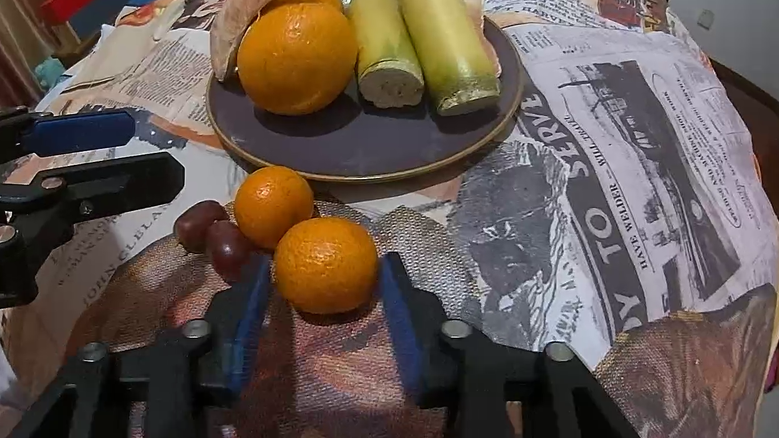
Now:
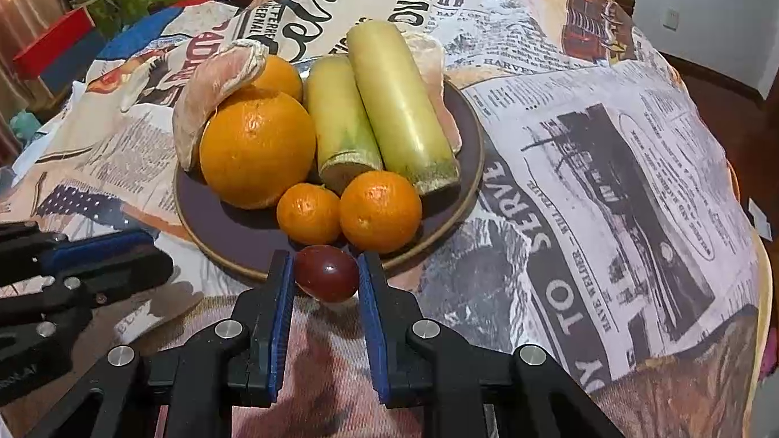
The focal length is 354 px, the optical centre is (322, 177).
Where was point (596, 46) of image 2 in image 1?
[631, 15]
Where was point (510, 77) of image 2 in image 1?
[548, 24]
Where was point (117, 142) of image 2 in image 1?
[149, 62]
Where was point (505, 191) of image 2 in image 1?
[543, 120]
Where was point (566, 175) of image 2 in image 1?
[602, 116]
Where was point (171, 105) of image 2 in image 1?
[207, 28]
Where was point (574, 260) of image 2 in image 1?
[612, 193]
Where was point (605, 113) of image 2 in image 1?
[638, 70]
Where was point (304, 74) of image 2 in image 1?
[346, 1]
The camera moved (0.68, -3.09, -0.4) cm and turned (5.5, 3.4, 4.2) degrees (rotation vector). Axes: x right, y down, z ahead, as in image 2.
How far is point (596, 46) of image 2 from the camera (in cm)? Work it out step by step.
Match in image 1: (631, 15)
Lens distortion: too large to triangulate
Depth ≈ 26.8 cm
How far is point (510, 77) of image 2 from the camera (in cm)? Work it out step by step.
Match in image 1: (548, 24)
Lens distortion: too large to triangulate
Depth ≈ 23.6 cm
